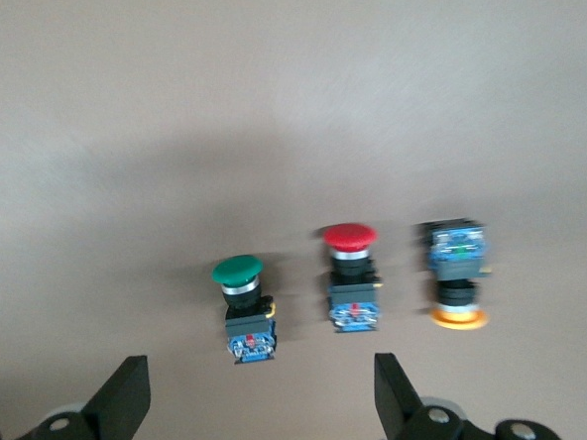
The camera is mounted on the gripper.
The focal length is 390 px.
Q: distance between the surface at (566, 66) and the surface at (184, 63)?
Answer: 0.264 m
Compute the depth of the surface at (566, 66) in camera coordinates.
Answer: 0.266 m
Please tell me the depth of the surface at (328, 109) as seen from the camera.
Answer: 0.274 m
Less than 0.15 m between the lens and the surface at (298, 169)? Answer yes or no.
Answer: No
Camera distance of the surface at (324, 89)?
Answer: 0.271 m
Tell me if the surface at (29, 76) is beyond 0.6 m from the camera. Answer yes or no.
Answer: No
